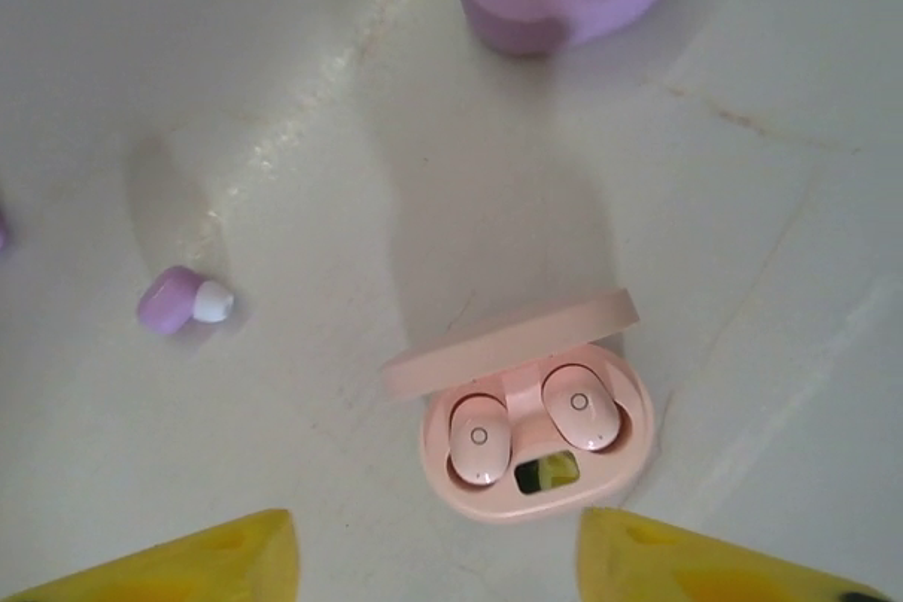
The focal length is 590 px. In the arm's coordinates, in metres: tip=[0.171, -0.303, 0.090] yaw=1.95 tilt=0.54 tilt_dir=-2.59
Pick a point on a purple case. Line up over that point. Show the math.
Purple case: pixel (561, 2)
Where the gripper would land: (460, 476)
Gap right in the picture: about 0.028 m
Gap up in the picture: about 0.117 m
Picture right, in the arm's axes = (cos(yaw), sin(yaw)) = (cos(1.95), sin(1.95)) = (-0.370, 0.929)
Picture up, in the arm's axes = (-sin(yaw), cos(yaw)) = (-0.929, -0.370)
Move = gap right * picture right + gap up * picture up = 0.028 * (-0.370, 0.929) + 0.117 * (-0.929, -0.370) = (-0.119, -0.017) m
New position = tip + move = (0.171, -0.303) + (-0.119, -0.017) = (0.052, -0.320) m
Distance to move = sqrt((-0.119)^2 + (-0.017)^2) = 0.120 m
Already lined up (within 0.02 m)? 0.120 >= 0.02, so no
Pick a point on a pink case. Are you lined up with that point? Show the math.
Pink case: pixel (538, 441)
Where the gripper would land: (460, 476)
Gap right in the picture: about 0.019 m
Gap up in the picture: about 0.008 m
Picture right, in the arm's axes = (cos(yaw), sin(yaw)) = (cos(1.95), sin(1.95)) = (-0.370, 0.929)
Picture up, in the arm's axes = (-sin(yaw), cos(yaw)) = (-0.929, -0.370)
Move = gap right * picture right + gap up * picture up = 0.019 * (-0.370, 0.929) + 0.008 * (-0.929, -0.370) = (-0.014, 0.015) m
New position = tip + move = (0.171, -0.303) + (-0.014, 0.015) = (0.157, -0.288) m
Distance to move = sqrt((-0.014)^2 + 0.015^2) = 0.021 m
Lined up (within 0.02 m)? 0.021 >= 0.02, so no
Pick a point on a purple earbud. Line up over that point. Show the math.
Purple earbud: pixel (181, 300)
Where the gripper would land: (460, 476)
Gap right in the picture: about -0.079 m
Gap up in the picture: about 0.049 m
Picture right, in the arm's axes = (cos(yaw), sin(yaw)) = (cos(1.95), sin(1.95)) = (-0.370, 0.929)
Picture up, in the arm's axes = (-sin(yaw), cos(yaw)) = (-0.929, -0.370)
Move = gap right * picture right + gap up * picture up = -0.079 * (-0.370, 0.929) + 0.049 * (-0.929, -0.370) = (-0.016, -0.092) m
New position = tip + move = (0.171, -0.303) + (-0.016, -0.092) = (0.155, -0.395) m
Distance to move = sqrt((-0.016)^2 + (-0.092)^2) = 0.093 m
Already lined up (within 0.02 m)? 0.093 >= 0.02, so no
